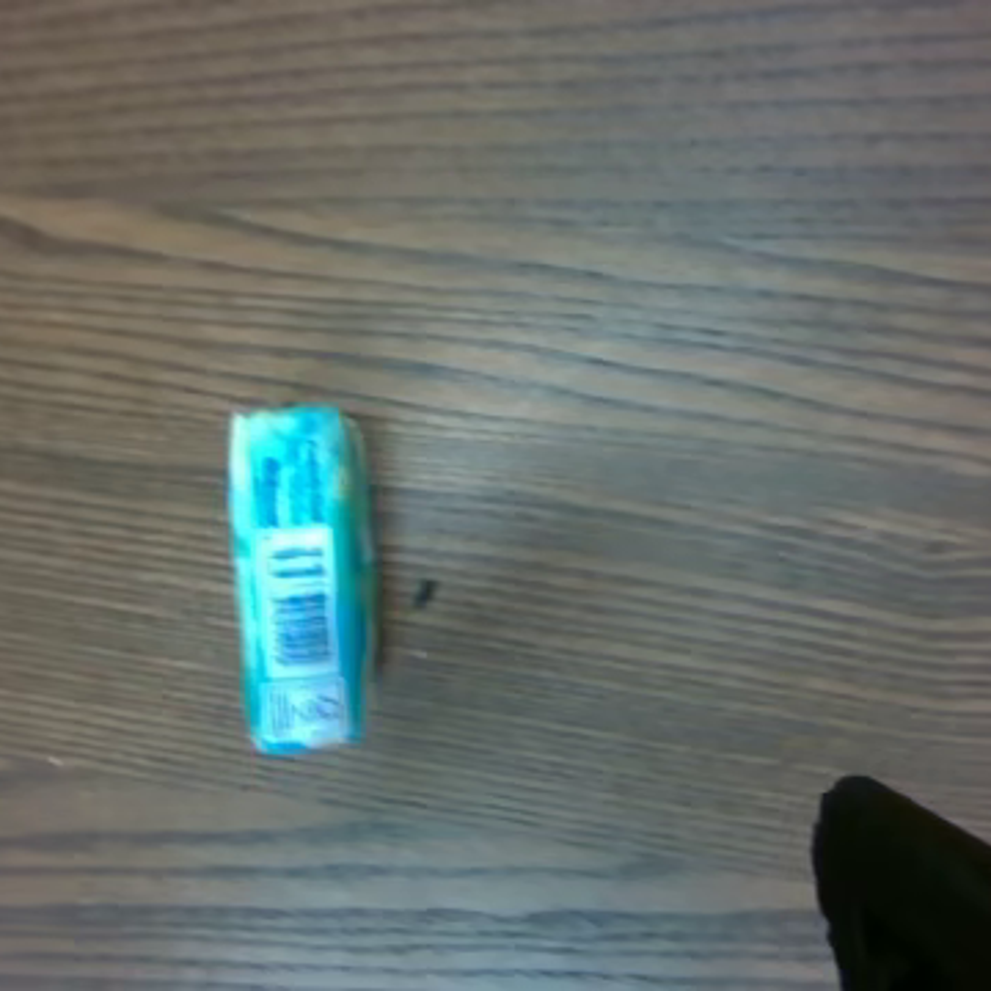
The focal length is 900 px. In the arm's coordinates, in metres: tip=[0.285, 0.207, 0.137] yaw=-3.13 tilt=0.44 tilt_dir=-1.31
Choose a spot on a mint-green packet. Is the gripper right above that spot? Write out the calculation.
Mint-green packet: at (301, 491)
Spot straight below the gripper: (484, 619)
Gap right in the picture ~ -0.038 m
Gap up in the picture ~ 0.034 m
Picture right, in the arm's axes = (cos(yaw), sin(yaw)) = (cos(-3.13), sin(-3.13)) = (-1.000, -0.012)
Picture up, in the arm's axes = (-sin(yaw), cos(yaw)) = (0.012, -1.000)
Move = gap right * picture right + gap up * picture up = -0.038 * (-1.000, -0.012) + 0.034 * (0.012, -1.000) = (0.038, -0.034) m
Goal = tip + move = (0.285, 0.207) + (0.038, -0.034) = (0.323, 0.173) m
Distance to move = sqrt(0.038**2 + (-0.034)**2) = 0.051 m
Lined up (within 0.02 m)? 0.051 >= 0.02, so no
